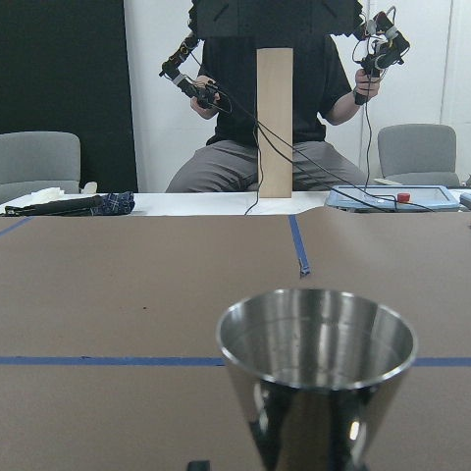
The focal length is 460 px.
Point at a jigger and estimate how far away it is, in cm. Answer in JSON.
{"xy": [317, 358], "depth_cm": 13.5}
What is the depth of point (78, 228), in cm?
64.5
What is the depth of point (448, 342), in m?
0.327
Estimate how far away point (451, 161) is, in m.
2.369
